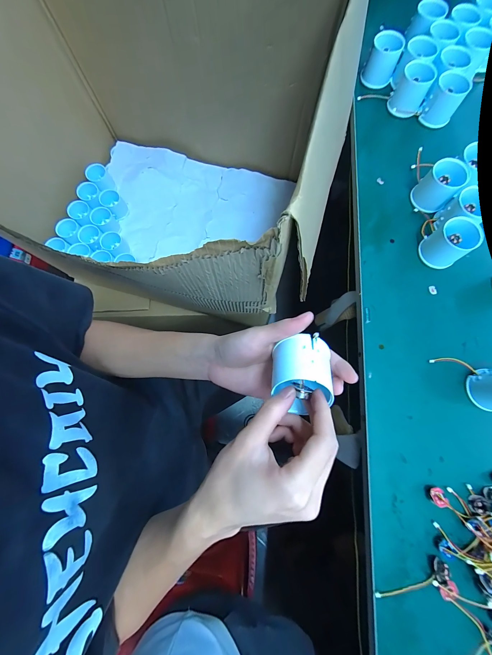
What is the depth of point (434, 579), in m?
0.281
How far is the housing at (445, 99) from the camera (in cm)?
42.1
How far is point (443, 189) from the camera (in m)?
0.355
